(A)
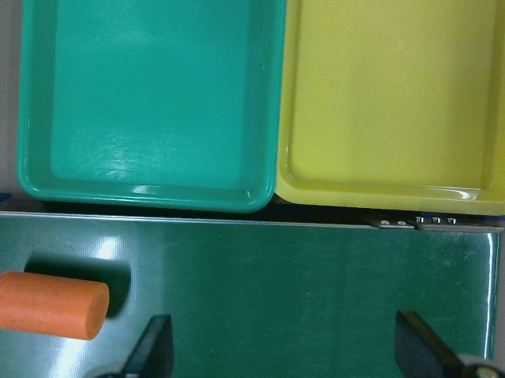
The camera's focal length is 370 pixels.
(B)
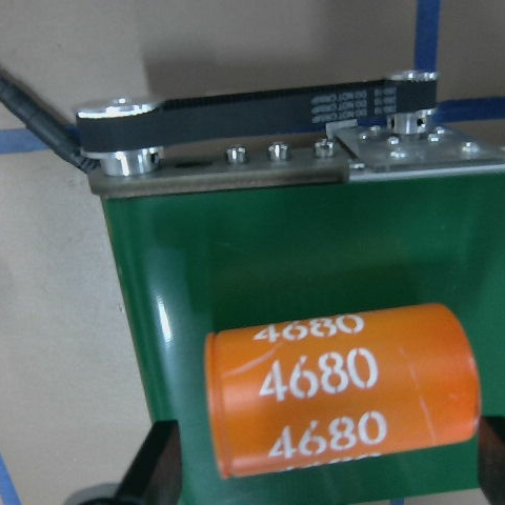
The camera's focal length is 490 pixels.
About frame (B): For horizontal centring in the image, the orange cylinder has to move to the left.
